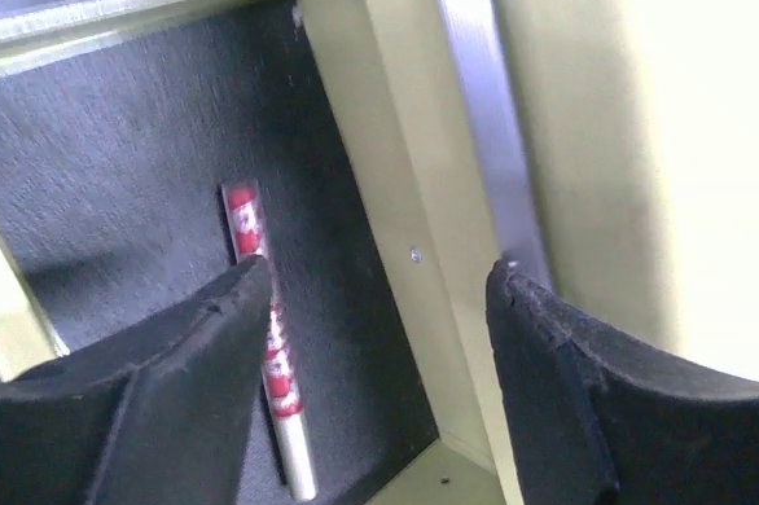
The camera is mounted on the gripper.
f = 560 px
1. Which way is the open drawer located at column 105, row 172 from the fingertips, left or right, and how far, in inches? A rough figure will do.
Left by 4 inches.
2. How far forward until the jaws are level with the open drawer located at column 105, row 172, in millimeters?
51 millimeters.
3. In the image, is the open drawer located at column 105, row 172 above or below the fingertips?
Above.
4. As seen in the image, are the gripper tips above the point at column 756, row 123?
No.
